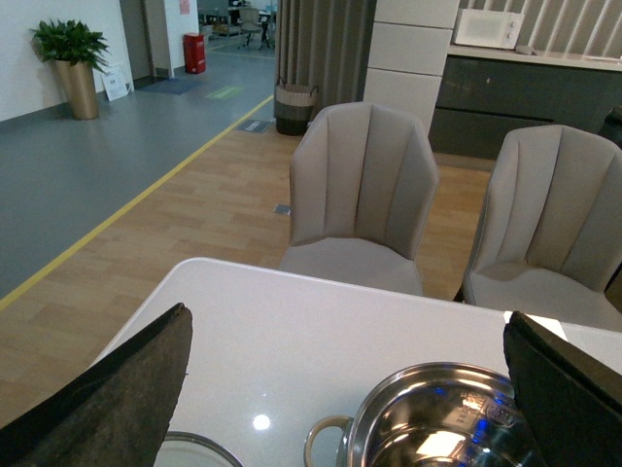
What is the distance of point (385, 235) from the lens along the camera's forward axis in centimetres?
140.2

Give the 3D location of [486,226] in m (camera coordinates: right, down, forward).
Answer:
(0.557, -0.039, 1.220)

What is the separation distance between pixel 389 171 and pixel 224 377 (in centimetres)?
94.7

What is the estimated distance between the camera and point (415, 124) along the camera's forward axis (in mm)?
1261

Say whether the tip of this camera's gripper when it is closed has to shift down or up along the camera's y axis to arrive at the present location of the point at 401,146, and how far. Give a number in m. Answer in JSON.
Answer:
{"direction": "up", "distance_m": 0.322}

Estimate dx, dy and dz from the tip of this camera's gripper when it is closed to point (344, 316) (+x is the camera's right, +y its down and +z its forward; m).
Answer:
(0.051, 0.115, 0.576)

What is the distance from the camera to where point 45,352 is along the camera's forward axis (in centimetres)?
151.3

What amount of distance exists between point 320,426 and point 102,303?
1710 millimetres

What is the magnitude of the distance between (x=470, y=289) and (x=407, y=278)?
0.663 feet

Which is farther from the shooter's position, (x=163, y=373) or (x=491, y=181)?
(x=491, y=181)

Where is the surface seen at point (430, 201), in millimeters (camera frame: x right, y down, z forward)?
(381, -116, 1231)

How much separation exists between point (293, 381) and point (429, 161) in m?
0.879

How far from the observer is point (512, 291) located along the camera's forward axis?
47.72 inches

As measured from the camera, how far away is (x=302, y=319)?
666mm

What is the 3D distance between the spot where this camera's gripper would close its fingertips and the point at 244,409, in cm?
47.1

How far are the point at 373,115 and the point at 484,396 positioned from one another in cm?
107.8

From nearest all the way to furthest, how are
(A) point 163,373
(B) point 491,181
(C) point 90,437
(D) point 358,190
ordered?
1. (C) point 90,437
2. (A) point 163,373
3. (B) point 491,181
4. (D) point 358,190

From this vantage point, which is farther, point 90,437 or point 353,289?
point 353,289

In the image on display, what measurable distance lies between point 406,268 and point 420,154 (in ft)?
1.223

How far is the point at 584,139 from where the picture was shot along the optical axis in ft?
3.915

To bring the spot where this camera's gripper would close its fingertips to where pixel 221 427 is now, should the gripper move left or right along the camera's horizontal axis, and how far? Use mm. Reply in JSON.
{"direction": "left", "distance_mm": 122}

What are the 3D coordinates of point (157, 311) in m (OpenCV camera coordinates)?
(-0.257, 0.124, 0.653)

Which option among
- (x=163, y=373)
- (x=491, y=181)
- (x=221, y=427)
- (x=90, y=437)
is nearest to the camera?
(x=90, y=437)

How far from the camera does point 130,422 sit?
7.3cm

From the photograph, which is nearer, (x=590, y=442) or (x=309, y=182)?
(x=590, y=442)

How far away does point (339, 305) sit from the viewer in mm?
701

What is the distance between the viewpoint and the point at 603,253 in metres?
1.190
